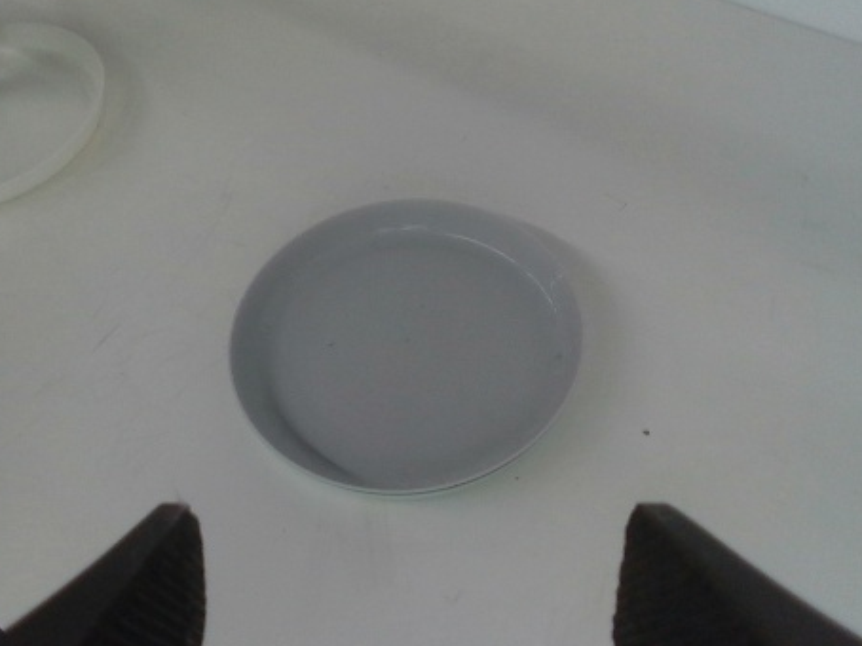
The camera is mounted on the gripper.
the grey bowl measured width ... 17.9 centimetres.
